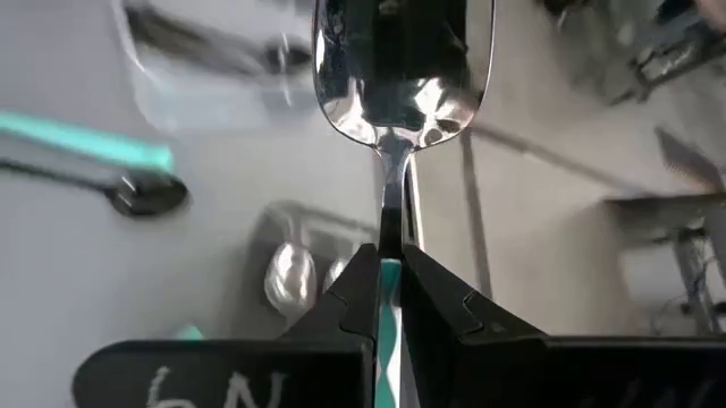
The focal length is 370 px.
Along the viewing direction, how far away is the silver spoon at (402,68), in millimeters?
95
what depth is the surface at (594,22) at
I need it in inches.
126.4
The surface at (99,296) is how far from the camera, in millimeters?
247
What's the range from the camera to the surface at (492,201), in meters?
1.883
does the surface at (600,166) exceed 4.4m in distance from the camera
Nope
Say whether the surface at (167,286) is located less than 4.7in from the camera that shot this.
Nope
